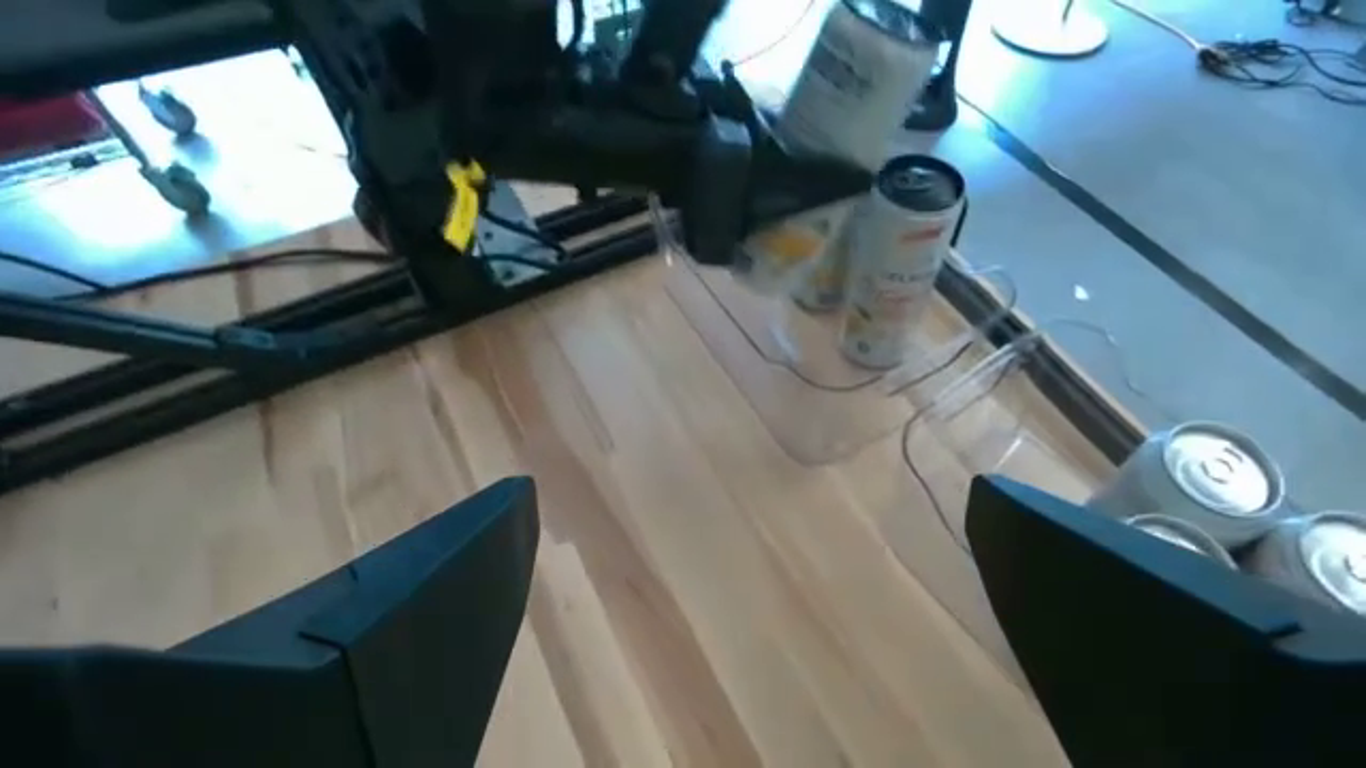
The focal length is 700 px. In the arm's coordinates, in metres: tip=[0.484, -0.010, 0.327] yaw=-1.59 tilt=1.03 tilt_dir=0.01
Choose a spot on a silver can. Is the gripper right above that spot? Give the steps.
Silver can: pixel (1307, 555)
Spot straight below the gripper: below the picture
Error right in the picture ≈ 0.265 m
Error up in the picture ≈ 0.084 m
Picture right, in the arm's axes = (cos(yaw), sin(yaw)) = (cos(-1.59), sin(-1.59)) = (-0.019, -1.000)
Picture up, in the arm's axes = (-sin(yaw), cos(yaw)) = (1.000, -0.019)
Move = error right * picture right + error up * picture up = 0.265 * (-0.019, -1.000) + 0.084 * (1.000, -0.019) = (0.079, -0.267) m
New position = tip + move = (0.484, -0.010) + (0.079, -0.267) = (0.563, -0.277) m
Length of the move = sqrt(0.079^2 + (-0.267)^2) = 0.278 m
Lined up (within 0.02 m)? 0.278 >= 0.02, so no
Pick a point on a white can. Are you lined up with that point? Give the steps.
White can: pixel (869, 60)
Spot straight below the gripper: below the picture
Error right in the picture ≈ 0.067 m
Error up in the picture ≈ 0.270 m
Picture right, in the arm's axes = (cos(yaw), sin(yaw)) = (cos(-1.59), sin(-1.59)) = (-0.019, -1.000)
Picture up, in the arm's axes = (-sin(yaw), cos(yaw)) = (1.000, -0.019)
Move = error right * picture right + error up * picture up = 0.067 * (-0.019, -1.000) + 0.270 * (1.000, -0.019) = (0.269, -0.072) m
New position = tip + move = (0.484, -0.010) + (0.269, -0.072) = (0.753, -0.082) m
Length of the move = sqrt(0.269^2 + (-0.072)^2) = 0.278 m
Lined up (within 0.02 m)? 0.278 >= 0.02, so no
